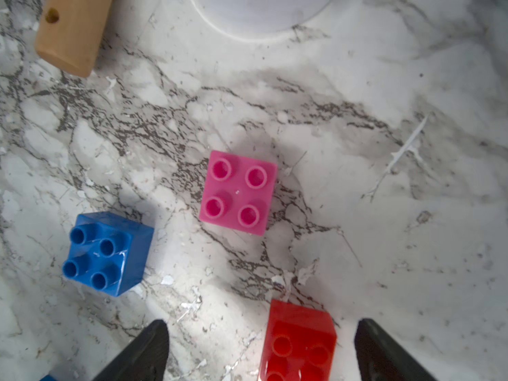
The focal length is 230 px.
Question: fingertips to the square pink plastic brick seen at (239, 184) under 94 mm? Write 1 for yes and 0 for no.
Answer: 1

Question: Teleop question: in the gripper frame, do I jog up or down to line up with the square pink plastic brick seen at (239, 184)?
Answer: up

